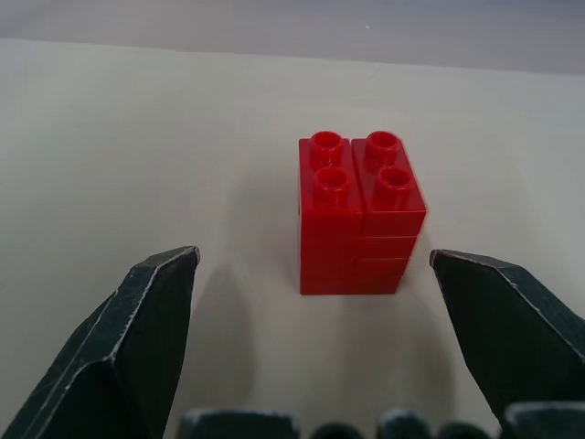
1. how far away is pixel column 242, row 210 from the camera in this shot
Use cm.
13.4 cm.
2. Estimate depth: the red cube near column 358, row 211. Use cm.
Its depth is about 9.0 cm.
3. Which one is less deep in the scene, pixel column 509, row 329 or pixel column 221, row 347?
Pixel column 509, row 329, I think.
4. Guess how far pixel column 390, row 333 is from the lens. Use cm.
Pixel column 390, row 333 sits about 10.5 cm away.
